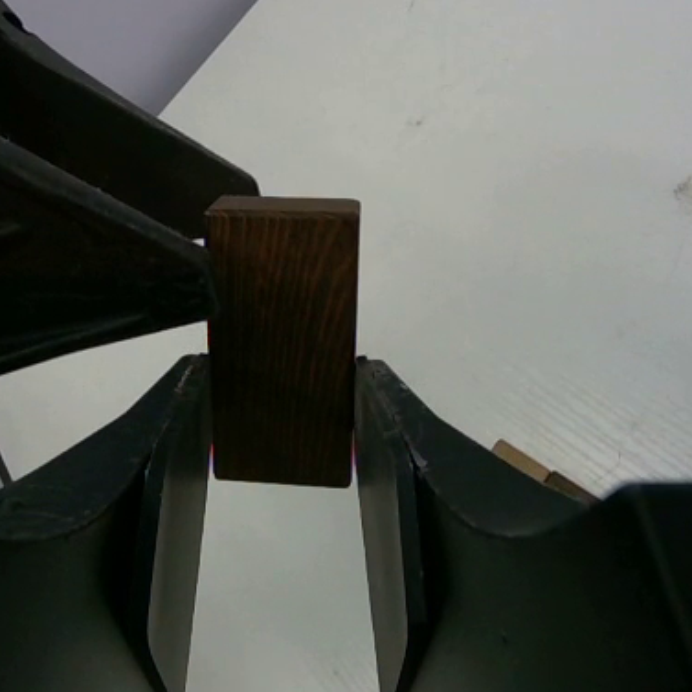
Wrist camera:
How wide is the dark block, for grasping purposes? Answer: approx. 29mm
